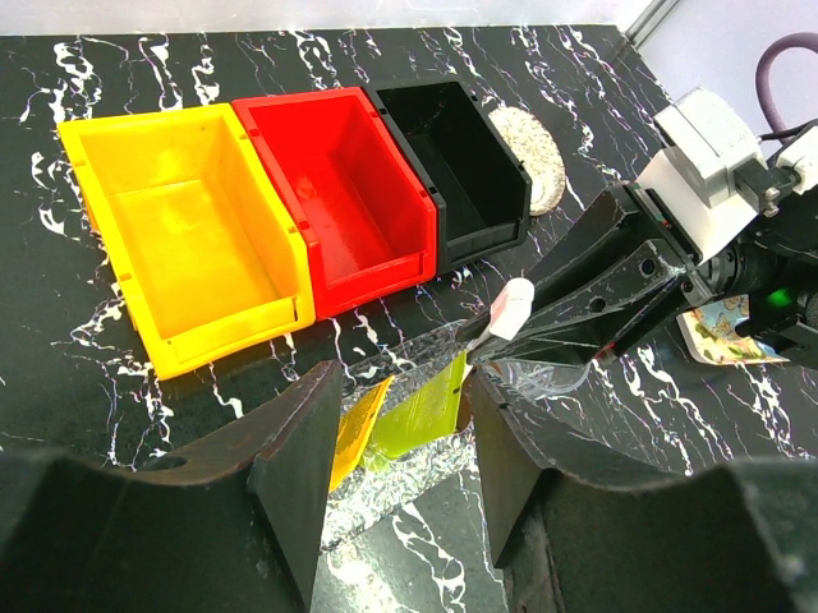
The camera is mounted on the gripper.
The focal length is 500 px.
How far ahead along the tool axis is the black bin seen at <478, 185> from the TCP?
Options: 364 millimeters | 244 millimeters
364 millimeters
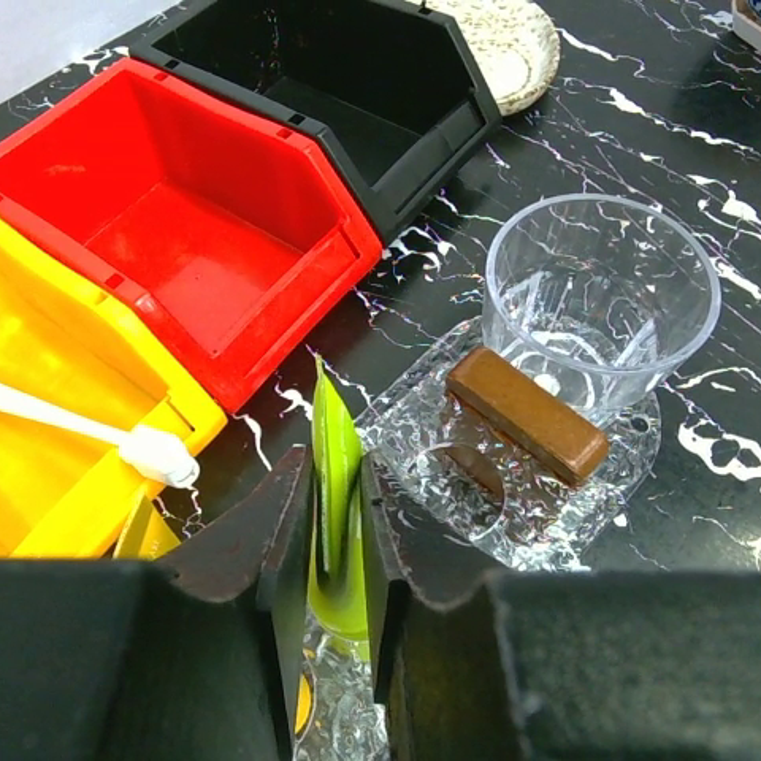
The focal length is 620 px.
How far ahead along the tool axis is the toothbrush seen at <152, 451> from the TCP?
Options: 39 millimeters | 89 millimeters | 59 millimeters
59 millimeters
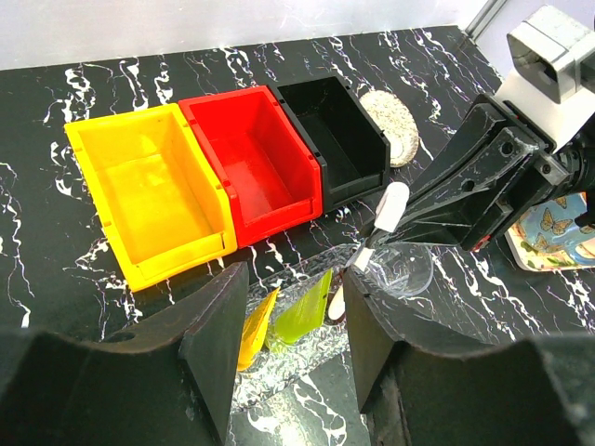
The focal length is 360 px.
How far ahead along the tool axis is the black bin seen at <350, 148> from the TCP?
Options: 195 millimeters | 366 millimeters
366 millimeters
